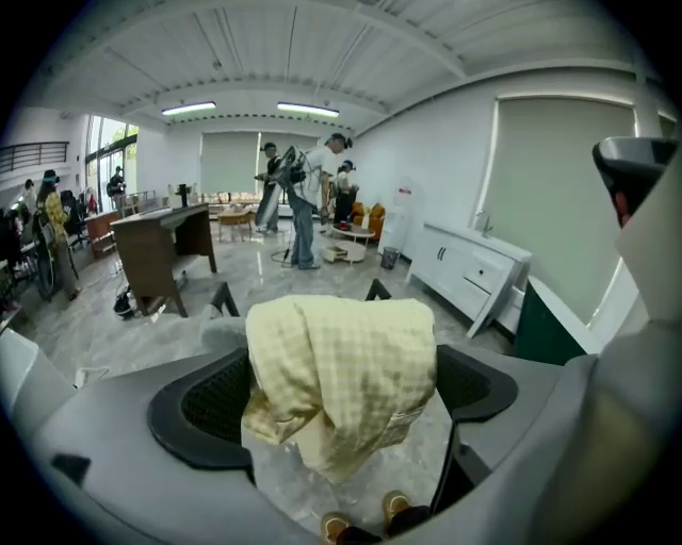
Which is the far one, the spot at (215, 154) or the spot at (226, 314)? the spot at (215, 154)
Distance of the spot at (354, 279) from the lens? 1.80 m
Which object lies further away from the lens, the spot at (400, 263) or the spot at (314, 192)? the spot at (400, 263)
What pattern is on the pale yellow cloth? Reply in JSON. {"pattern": "checked"}
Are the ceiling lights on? Yes, the ceiling lights are on.
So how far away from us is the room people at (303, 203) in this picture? 1.46 m
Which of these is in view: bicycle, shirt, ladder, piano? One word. Shirt
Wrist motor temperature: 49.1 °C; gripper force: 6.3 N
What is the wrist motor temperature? 49.1 °C
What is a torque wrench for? A torque wrench tightens bolts or nuts to a set torque.
